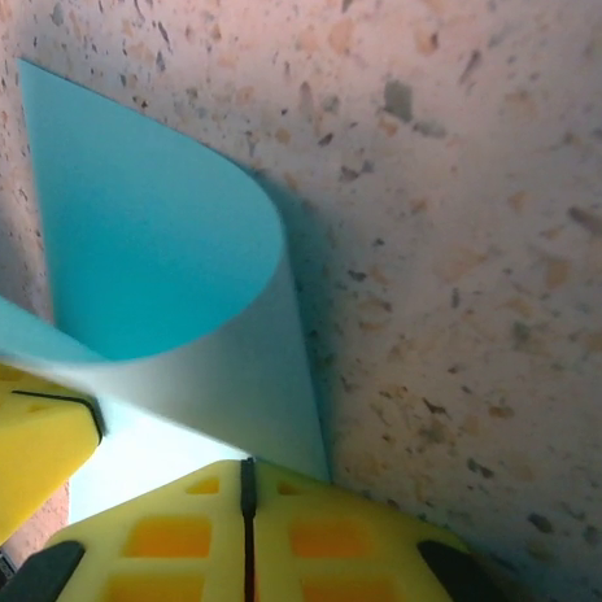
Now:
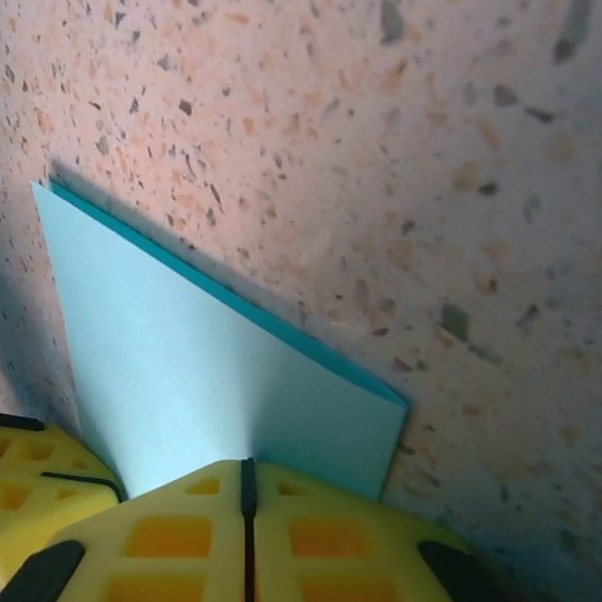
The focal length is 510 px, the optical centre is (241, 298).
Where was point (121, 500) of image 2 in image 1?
[98, 427]
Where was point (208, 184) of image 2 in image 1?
[156, 24]
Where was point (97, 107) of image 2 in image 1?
out of view
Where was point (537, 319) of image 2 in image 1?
[480, 68]
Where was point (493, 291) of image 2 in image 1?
[435, 48]
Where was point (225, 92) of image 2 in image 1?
out of view
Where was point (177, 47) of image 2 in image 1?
out of view
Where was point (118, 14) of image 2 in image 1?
out of view
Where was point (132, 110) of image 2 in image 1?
out of view
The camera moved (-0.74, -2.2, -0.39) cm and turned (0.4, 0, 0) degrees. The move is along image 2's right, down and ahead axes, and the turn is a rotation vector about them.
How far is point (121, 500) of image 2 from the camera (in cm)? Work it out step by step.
Match in image 1: (98, 427)
Lens distortion: small
Corrected for the turn = (98, 427) rotated by (-0.4, 0, 0) degrees = (98, 431)
Parallax in y = 431 - 500 = -69 px
Pixels from centre = 431 - 298 = 133 px
Depth = (focal length * move down - pixels from centre * move ahead) / parallax = (510 * (-2.2) - 133 * (-0.39)) / (-69) = (-1122 - (-51.87)) / (-69) = -1070.13 / (-69) = 15.5 cm
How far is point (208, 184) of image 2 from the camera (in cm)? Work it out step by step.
Match in image 1: (156, 24)
Lens distortion: small
Corrected for the turn = (156, 24) rotated by (-0.4, 0, 0) degrees = (156, 29)
Parallax in y = 29 - 184 = -155 px
Pixels from centre = 29 - 298 = -269 px
Depth = (focal length * move down - pixels from centre * move ahead) / parallax = (510 * (-2.2) - (-269) * (-0.39)) / (-155) = (-1122 - 104.91) / (-155) = -1226.91 / (-155) = 7.9 cm
